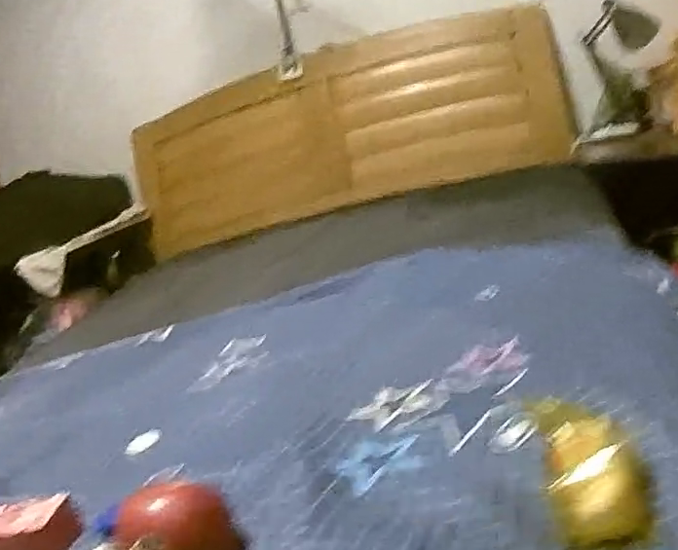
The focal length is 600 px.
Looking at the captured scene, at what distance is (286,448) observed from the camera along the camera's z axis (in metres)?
0.466

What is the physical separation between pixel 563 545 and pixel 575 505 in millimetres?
22

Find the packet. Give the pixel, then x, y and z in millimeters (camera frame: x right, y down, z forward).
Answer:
(592, 487), at (115, 95, 241)

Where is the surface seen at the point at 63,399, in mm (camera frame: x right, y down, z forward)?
(-457, 178, 894)

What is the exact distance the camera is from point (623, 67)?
5.395ft

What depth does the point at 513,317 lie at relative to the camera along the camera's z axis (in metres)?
0.584

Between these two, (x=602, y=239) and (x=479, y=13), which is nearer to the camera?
(x=602, y=239)

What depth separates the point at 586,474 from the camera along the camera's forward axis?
9.77 inches

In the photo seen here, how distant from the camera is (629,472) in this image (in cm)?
23.6

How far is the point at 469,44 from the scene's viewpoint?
1.771m

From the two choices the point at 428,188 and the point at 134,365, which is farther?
the point at 428,188

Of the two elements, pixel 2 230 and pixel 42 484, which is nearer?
pixel 42 484

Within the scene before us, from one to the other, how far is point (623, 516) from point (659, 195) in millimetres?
1133

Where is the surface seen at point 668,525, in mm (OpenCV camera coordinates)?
(152, 112, 229)

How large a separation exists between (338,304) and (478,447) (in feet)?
1.682

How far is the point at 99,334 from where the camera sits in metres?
1.376

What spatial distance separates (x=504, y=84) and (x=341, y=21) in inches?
22.88

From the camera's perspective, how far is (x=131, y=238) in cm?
210.6
